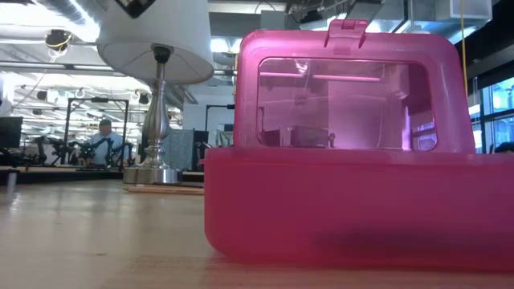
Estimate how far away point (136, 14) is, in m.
0.337
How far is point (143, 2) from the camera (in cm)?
33.3
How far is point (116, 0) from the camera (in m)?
0.310
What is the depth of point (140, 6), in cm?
33.6
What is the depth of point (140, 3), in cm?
33.8
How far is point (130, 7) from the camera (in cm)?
33.9
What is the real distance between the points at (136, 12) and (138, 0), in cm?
1.7
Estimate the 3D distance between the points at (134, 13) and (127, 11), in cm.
0.9
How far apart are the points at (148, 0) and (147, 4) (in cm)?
0.5
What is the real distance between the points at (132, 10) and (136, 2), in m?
0.013
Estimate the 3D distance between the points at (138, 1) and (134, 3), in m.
0.007
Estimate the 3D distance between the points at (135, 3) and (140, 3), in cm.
0.9
